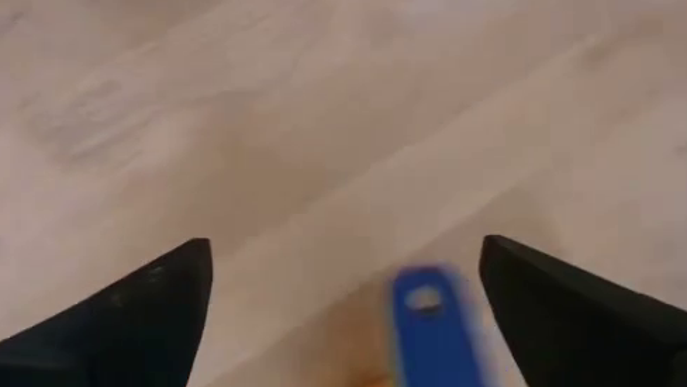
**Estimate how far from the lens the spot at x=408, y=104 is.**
21.8 cm

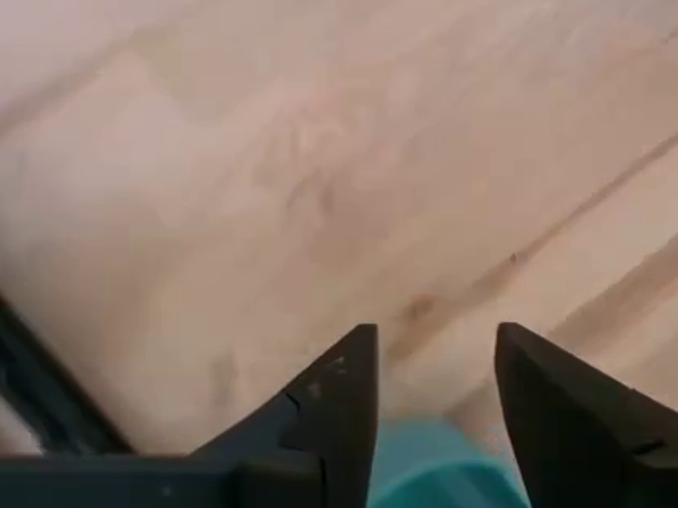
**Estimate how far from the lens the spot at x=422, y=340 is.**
27.3 cm

